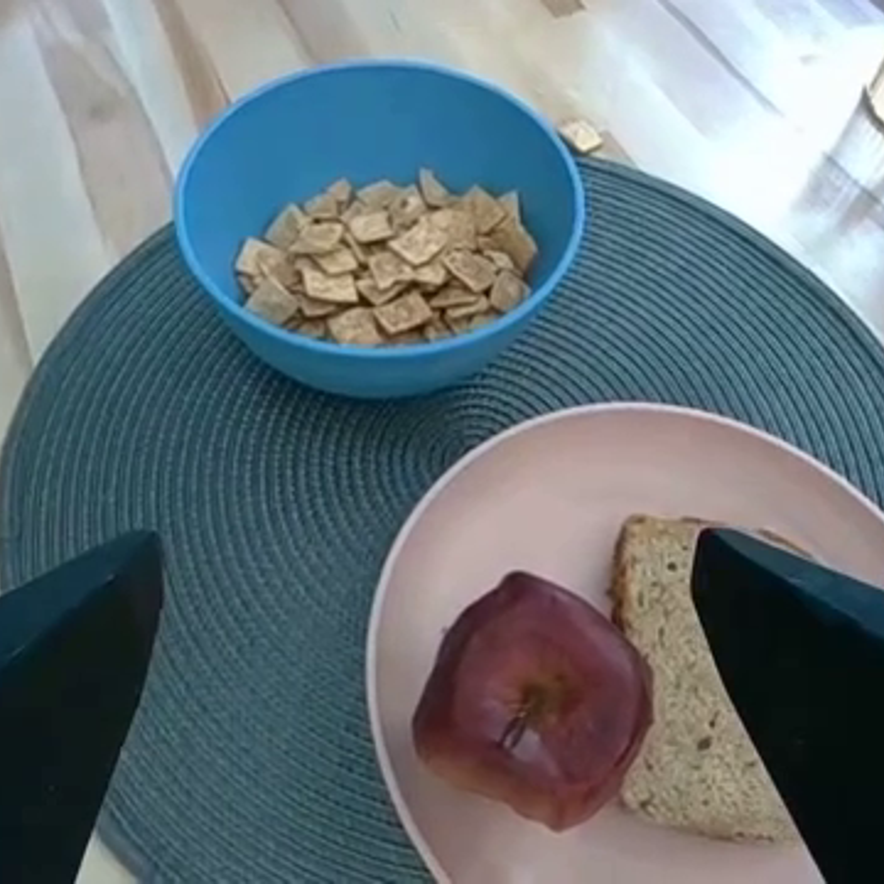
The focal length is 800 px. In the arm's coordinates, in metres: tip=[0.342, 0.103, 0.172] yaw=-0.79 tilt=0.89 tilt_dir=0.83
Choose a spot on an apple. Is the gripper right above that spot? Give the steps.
Apple: pixel (536, 701)
Where the gripper would land: (444, 725)
Gap right in the picture ≈ 0.023 m
Gap up in the picture ≈ 0.005 m
Picture right, in the arm's axes = (cos(yaw), sin(yaw)) = (cos(-0.79), sin(-0.79)) = (0.704, -0.710)
Picture up, in the arm's axes = (-sin(yaw), cos(yaw)) = (0.710, 0.704)
Move = gap right · picture right + gap up · picture up = 0.023 · (0.704, -0.710) + 0.005 · (0.710, 0.704) = (0.020, -0.013) m
New position = tip + move = (0.342, 0.103) + (0.020, -0.013) = (0.362, 0.090) m
Length of the move = √(0.020² + (-0.013)²) = 0.024 m
Lined up (within 0.02 m)? 0.024 ≥ 0.02, so no
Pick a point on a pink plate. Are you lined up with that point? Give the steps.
Pink plate: pixel (526, 507)
Where the gripper would land: (444, 725)
Gap right in the picture ≈ 0.034 m
Gap up in the picture ≈ 0.089 m
Picture right, in the arm's axes = (cos(yaw), sin(yaw)) = (cos(-0.79), sin(-0.79)) = (0.704, -0.710)
Picture up, in the arm's axes = (-sin(yaw), cos(yaw)) = (0.710, 0.704)
Move = gap right · picture right + gap up · picture up = 0.034 · (0.704, -0.710) + 0.089 · (0.710, 0.704) = (0.087, 0.039) m
New position = tip + move = (0.342, 0.103) + (0.087, 0.039) = (0.429, 0.142) m
Length of the move = √(0.087² + 0.039²) = 0.095 m
Lined up (within 0.02 m)? 0.095 ≥ 0.02, so no
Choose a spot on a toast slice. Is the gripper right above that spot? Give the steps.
Toast slice: pixel (701, 787)
Where the gripper would land: (444, 725)
Gap right in the picture ≈ 0.079 m
Gap up in the picture ≈ -0.009 m
Picture right, in the arm's axes = (cos(yaw), sin(yaw)) = (cos(-0.79), sin(-0.79)) = (0.704, -0.710)
Picture up, in the arm's axes = (-sin(yaw), cos(yaw)) = (0.710, 0.704)
Move = gap right · picture right + gap up · picture up = 0.079 · (0.704, -0.710) + (-0.009) · (0.710, 0.704) = (0.049, -0.062) m
New position = tip + move = (0.342, 0.103) + (0.049, -0.062) = (0.391, 0.041) m
Length of the move = √(0.049² + (-0.062)²) = 0.079 m
Lined up (within 0.02 m)? 0.079 ≥ 0.02, so no
